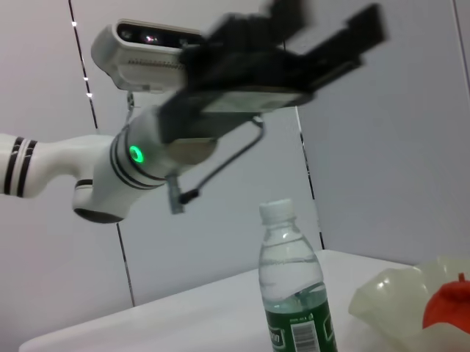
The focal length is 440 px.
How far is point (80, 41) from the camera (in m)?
0.791
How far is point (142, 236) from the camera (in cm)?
83.4
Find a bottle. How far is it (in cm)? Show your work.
Location: (291, 275)
Edge pixels: (260, 284), (321, 273)
Span in pixels = sqrt((321 - 260)**2 + (284 - 273)**2) = 62 px
True span ~ 5.8 cm
Distance from the camera = focal length * true span / span in pixels = 440 * 5.8 / 62 = 41.2 cm
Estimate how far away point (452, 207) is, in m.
0.644
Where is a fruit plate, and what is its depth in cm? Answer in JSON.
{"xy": [391, 302], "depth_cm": 50.6}
